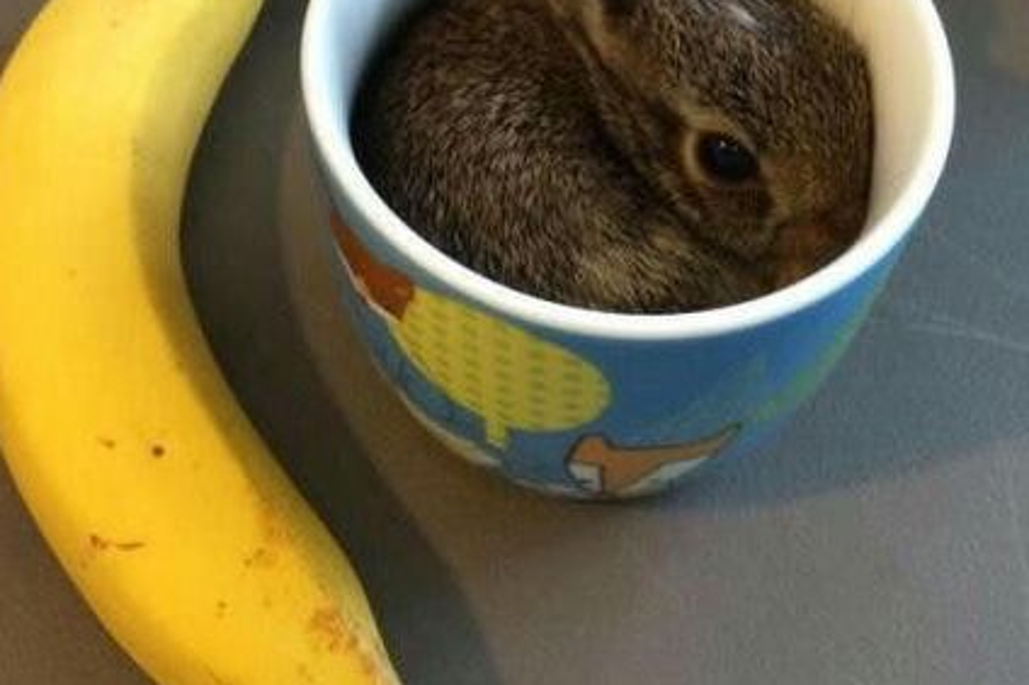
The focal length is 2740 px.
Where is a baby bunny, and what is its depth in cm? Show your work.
Position in the image: (622, 105)
Endpoints: (394, 42), (870, 178)
Apparent size = sqrt((870 - 394)^2 + (178 - 42)^2) = 495 px
Physical size: about 9.4 cm
Distance = focal length * physical size / apparent size = 2740 * 9.4 / 495 = 52.0 cm
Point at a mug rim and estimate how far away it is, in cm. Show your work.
Position in the image: (569, 312)
Endpoints: (302, 69), (937, 176)
Apparent size = sqrt((937 - 302)^2 + (176 - 69)^2) = 644 px
Physical size: about 11.3 cm
Distance = focal length * physical size / apparent size = 2740 * 11.3 / 644 = 48.1 cm
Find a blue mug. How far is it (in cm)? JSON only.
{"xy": [607, 360], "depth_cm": 48.0}
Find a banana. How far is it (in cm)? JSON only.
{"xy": [149, 358], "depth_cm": 54.2}
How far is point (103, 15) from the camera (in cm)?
60.1
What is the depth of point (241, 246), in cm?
60.6
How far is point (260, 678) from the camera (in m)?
0.504
